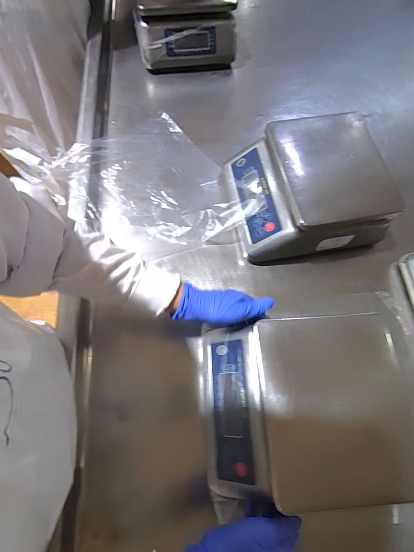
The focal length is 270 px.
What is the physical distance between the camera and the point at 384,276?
53.7 centimetres

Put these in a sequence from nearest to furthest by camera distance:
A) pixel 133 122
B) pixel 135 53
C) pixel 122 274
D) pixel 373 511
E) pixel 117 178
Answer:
pixel 122 274
pixel 373 511
pixel 117 178
pixel 133 122
pixel 135 53

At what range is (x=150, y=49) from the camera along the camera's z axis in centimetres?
67.3

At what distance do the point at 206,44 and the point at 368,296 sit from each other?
0.689 m

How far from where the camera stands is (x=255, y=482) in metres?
0.325

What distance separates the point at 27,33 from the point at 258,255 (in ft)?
2.282

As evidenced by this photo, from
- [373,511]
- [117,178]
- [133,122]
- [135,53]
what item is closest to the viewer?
[373,511]

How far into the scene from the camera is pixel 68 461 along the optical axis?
0.897 ft

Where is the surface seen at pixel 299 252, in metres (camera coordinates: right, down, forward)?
(0.175, -0.042, 0.513)

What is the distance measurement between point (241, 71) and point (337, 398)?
2.650 ft

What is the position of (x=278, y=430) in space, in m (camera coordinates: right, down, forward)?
(0.092, 0.200, 0.336)

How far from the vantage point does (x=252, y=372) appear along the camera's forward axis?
1.218ft

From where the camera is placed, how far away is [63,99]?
0.729 metres

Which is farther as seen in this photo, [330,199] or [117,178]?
[117,178]

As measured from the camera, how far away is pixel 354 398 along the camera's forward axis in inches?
13.17

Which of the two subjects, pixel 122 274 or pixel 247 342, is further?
pixel 247 342

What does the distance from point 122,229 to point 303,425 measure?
43.0 cm

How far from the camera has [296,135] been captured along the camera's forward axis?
0.509 m

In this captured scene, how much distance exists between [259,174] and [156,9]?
458 millimetres

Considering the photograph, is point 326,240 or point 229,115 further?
point 229,115

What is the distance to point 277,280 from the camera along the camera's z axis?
20.53 inches

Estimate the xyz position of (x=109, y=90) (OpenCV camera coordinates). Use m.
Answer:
(-0.242, -0.458, 0.711)

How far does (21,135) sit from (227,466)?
0.978 metres
